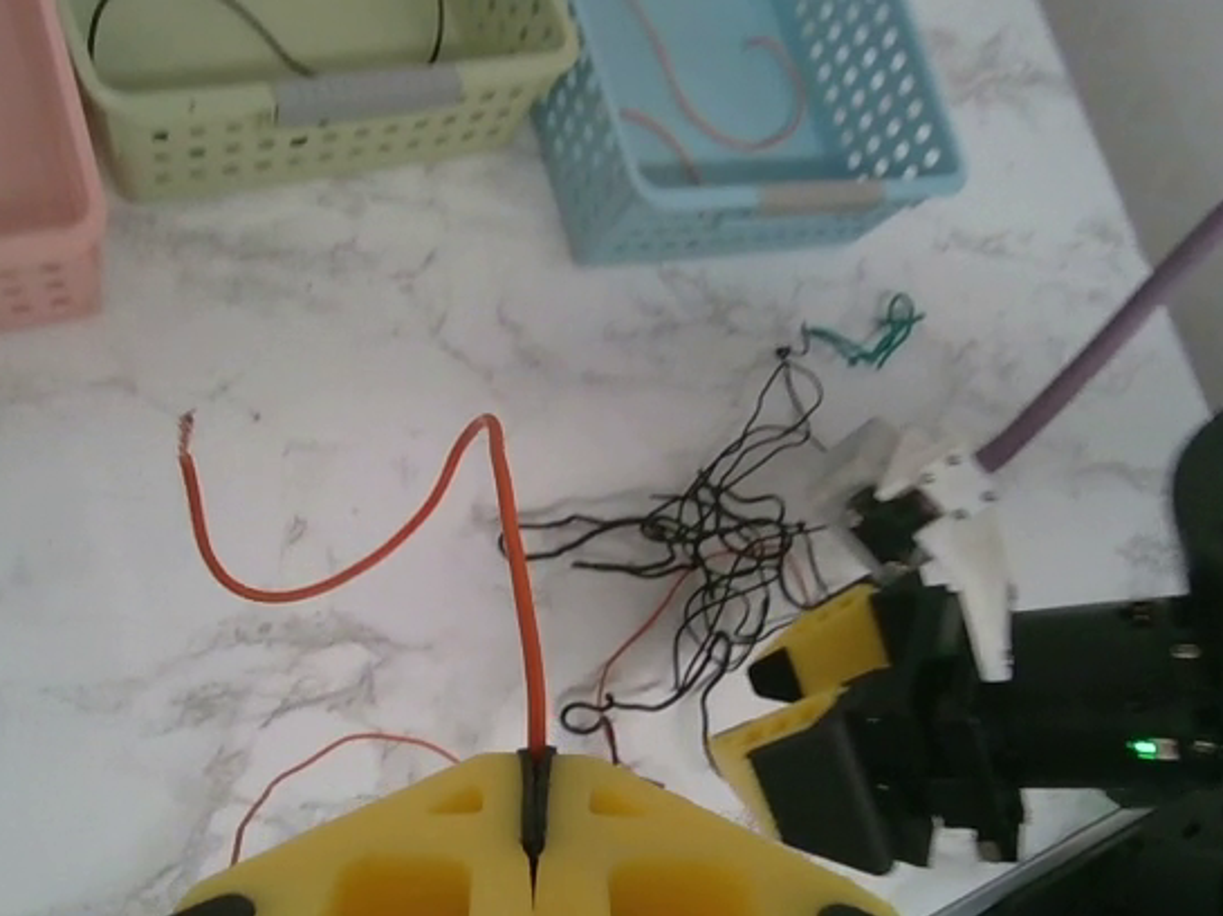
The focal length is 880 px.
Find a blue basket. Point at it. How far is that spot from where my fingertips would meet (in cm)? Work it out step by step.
Where the fingertips would meet: at (537, 811), depth ~ 9.5 cm
Blue basket: at (649, 189), depth ~ 38.6 cm
Ahead = object depth - fingertip depth = 38.6 - 9.5 = 29.1 cm
Right of the fingertips ~ 5.3 cm
Down from the fingertips ~ -18.3 cm
Distance = sqrt(ahead**2 + right**2 + down**2) = sqrt(29.1**2 + 5.3**2 + (-18.3)**2) = 34.8 cm
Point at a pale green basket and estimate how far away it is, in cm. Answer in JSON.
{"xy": [200, 111], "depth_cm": 32.3}
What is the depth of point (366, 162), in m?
0.423
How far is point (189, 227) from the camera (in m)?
0.396
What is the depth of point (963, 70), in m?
0.611
